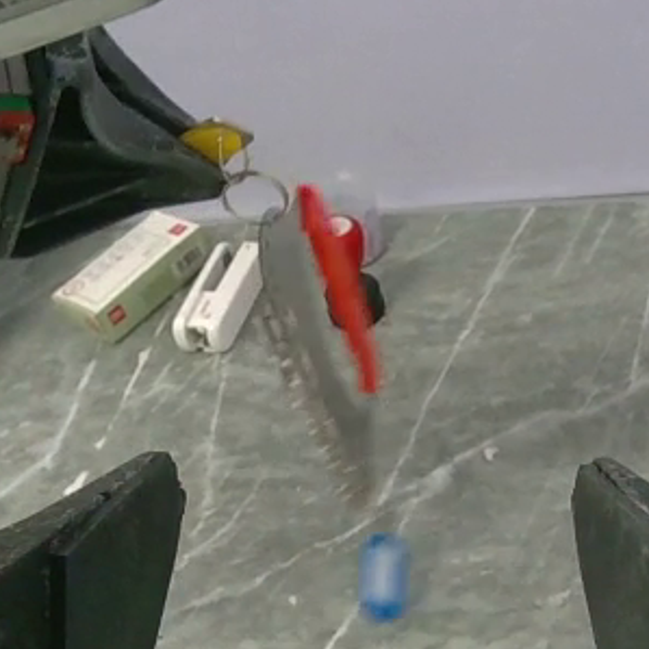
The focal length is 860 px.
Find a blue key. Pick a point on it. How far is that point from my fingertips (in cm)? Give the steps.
Where the fingertips would meet: at (391, 466), depth ~ 14.9 cm
Blue key: at (383, 576), depth ~ 42.7 cm
Forward = object depth - fingertip depth = 42.7 - 14.9 = 27.8 cm
Right of the fingertips ~ -1.0 cm
Down from the fingertips ~ 8.6 cm
Total distance = sqrt(forward**2 + right**2 + down**2) = sqrt(27.8**2 + (-1.0)**2 + 8.6**2) = 29.1 cm
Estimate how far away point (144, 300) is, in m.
0.644
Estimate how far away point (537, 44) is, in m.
0.620
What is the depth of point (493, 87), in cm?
65.0
